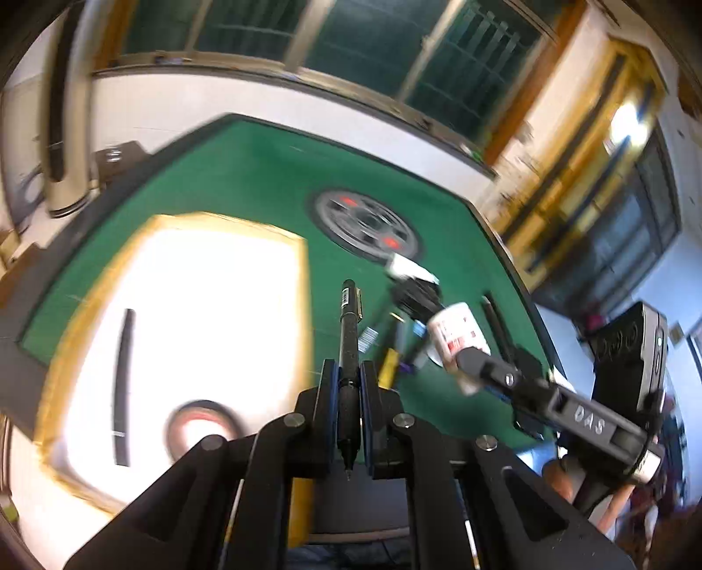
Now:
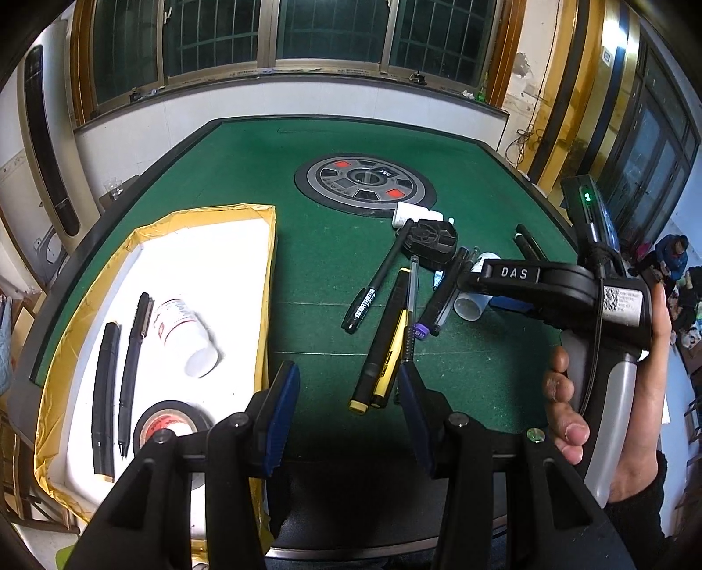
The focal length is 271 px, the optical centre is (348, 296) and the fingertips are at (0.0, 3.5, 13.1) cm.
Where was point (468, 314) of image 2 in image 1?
[439, 362]
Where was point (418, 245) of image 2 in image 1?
[411, 300]
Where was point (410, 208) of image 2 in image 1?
[405, 262]
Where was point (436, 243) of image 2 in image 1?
[426, 301]
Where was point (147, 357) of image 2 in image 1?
[167, 351]
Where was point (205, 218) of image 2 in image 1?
[234, 228]
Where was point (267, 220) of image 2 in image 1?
[296, 249]
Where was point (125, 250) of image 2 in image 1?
[146, 234]
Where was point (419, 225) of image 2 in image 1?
[414, 283]
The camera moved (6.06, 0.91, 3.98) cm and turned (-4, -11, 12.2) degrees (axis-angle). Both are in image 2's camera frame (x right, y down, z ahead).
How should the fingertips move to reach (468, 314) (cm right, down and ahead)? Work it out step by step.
Match in image 1: (439, 362)
Lens distortion: small
With the camera's turn undone = (439, 362) rotated by (4, 11, -12.2) degrees = (511, 319)
Parallax in x = 511 - 468 = 43 px
Pixels from centre = 511 - 348 = 163 px
Depth = (focal length * move right - pixels from centre * move ahead) / parallax = (271 * 6.06 - 163 * 3.98) / 43 = (1642.26 - 648.74) / 43 = 993.52 / 43 = 23.1 cm
Right of the camera ≈ 10.9 cm
Down from the camera ≈ 1.7 cm
From the fingertips = (right, down, depth) - fingertips = (10.9, 1.7, 23.1) - (0.0, 3.5, 13.1) = (10.9, -1.8, 10.0) cm
Would closing now pinch that exact spot? no
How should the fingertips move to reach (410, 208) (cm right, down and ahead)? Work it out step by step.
Match in image 1: (405, 262)
Lens distortion: small
With the camera's turn undone = (405, 262) rotated by (4, 11, -12.2) degrees = (452, 222)
Parallax in x = 452 - 410 = 42 px
Pixels from centre = 452 - 348 = 104 px
Depth = (focal length * move right - pixels from centre * move ahead) / parallax = (271 * 6.06 - 104 * 3.98) / 42 = (1642.26 - 413.92) / 42 = 1228.34 / 42 = 29.2 cm
Right of the camera ≈ 7.1 cm
Down from the camera ≈ -10.1 cm
From the fingertips = (right, down, depth) - fingertips = (7.1, -10.1, 29.2) - (0.0, 3.5, 13.1) = (7.1, -13.6, 16.1) cm
Would closing now pinch that exact spot? no
